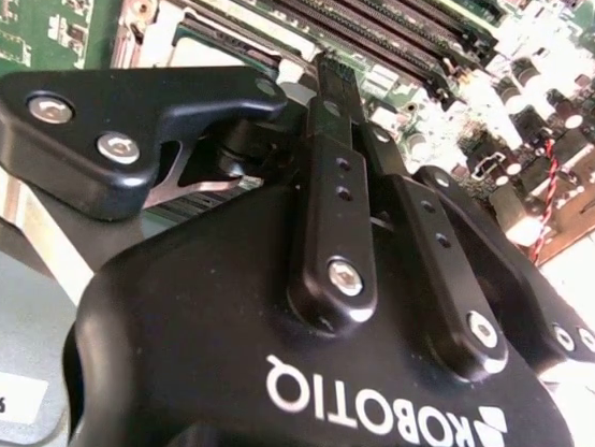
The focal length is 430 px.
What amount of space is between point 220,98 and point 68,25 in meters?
0.095

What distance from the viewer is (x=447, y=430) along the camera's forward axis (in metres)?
0.071

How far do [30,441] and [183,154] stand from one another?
14.1 centimetres

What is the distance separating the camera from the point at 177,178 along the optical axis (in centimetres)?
12.3

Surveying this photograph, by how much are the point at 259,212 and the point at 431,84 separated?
0.369 feet

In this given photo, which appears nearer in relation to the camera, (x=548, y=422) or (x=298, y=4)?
(x=548, y=422)

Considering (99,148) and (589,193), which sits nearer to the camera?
(99,148)

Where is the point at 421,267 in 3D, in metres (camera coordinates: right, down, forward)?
(0.027, 0.009, 0.094)

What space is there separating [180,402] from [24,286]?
0.203m

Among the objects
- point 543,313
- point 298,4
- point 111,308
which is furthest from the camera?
point 298,4

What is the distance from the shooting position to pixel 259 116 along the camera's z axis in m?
0.125

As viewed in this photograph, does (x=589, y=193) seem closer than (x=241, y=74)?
No

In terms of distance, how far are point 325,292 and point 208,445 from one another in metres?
0.030

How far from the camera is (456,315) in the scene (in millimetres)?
82

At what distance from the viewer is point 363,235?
0.091 metres

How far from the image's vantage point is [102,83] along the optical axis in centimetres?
9.5

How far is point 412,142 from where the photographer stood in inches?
7.42

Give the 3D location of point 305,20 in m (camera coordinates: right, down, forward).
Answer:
(0.003, -0.076, 0.159)

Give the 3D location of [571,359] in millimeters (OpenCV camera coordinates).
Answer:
(61, 30, 97)

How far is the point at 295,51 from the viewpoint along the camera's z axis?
16.6 centimetres

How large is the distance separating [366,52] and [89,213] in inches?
4.92

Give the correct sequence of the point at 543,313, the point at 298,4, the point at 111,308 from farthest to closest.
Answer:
the point at 298,4 → the point at 543,313 → the point at 111,308

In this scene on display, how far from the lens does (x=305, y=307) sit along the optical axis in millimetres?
74
